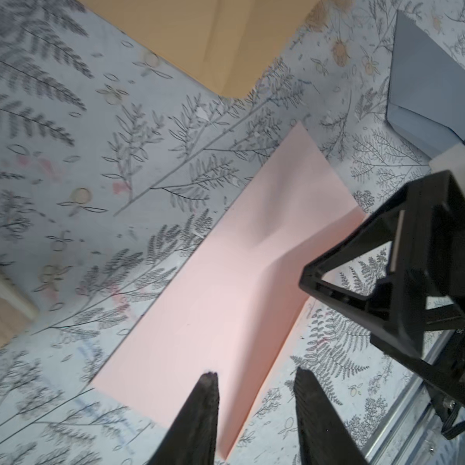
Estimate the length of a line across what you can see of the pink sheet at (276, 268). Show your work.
True size ≈ 22.0 cm
Endpoints: (156, 422), (343, 184)
Size in pixels = √((343 - 156)² + (422 - 184)²) = 303 px
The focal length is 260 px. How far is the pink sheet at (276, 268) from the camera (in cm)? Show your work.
Distance from the camera = focal length × true size / size in pixels = 260 × 22.0 / 303 = 18.9 cm
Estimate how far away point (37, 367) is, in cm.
13.7
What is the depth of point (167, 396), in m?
0.17
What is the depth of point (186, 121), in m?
0.17
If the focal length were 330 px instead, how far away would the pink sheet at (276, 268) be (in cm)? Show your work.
Distance from the camera = focal length × true size / size in pixels = 330 × 22.0 / 303 = 24.0 cm
